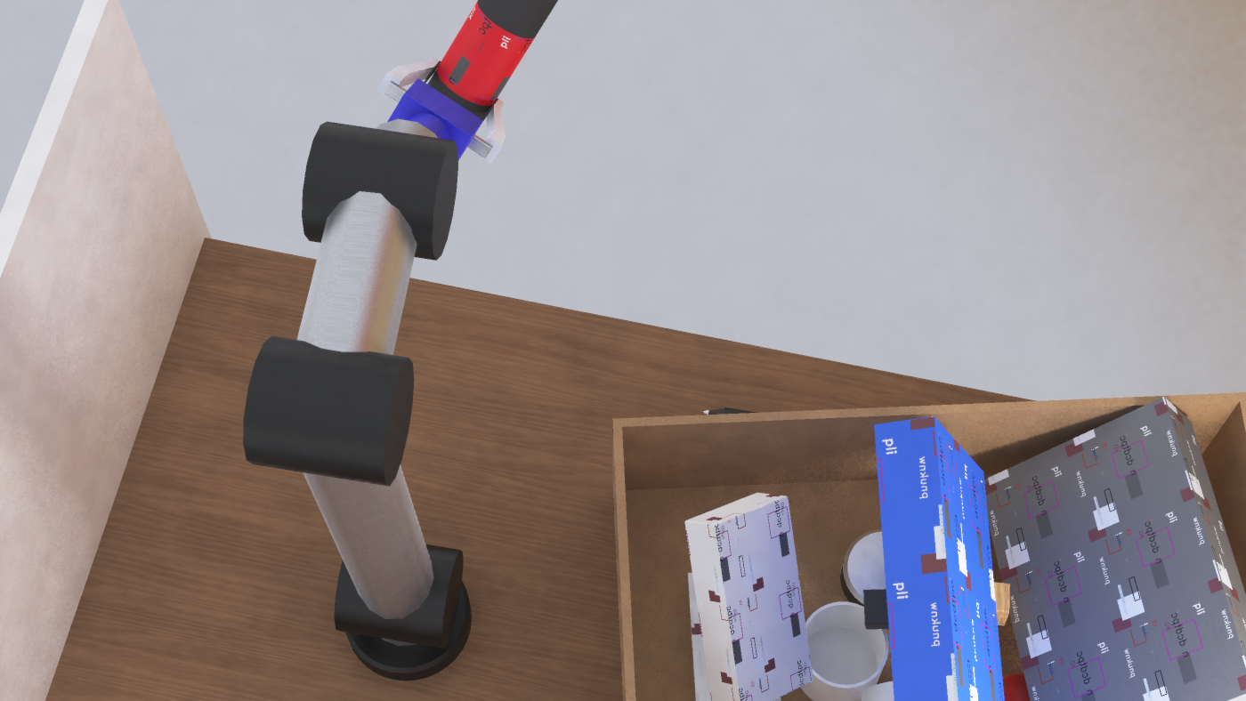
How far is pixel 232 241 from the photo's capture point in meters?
2.977

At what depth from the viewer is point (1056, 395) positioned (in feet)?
9.440

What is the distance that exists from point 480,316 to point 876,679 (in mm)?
570

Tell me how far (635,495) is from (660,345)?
171mm

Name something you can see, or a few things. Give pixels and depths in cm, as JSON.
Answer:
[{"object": "box", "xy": [749, 600], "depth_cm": 181.0}]

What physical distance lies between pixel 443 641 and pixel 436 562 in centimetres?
7.6

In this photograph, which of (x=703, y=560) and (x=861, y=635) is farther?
(x=861, y=635)

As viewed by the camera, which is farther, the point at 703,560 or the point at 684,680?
the point at 684,680

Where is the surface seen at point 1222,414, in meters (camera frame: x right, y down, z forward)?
(0.573, 0.061, 1.930)

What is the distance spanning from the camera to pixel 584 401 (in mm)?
2085

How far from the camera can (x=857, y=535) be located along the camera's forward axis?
6.630 feet

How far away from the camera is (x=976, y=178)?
3.026 m

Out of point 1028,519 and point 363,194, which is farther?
point 1028,519

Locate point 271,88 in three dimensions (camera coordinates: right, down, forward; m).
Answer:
(-0.539, -0.401, 3.089)

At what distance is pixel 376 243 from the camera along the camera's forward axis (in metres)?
1.504

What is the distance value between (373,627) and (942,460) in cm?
54.9

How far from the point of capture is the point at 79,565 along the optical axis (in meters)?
1.973

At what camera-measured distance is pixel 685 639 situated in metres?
1.976
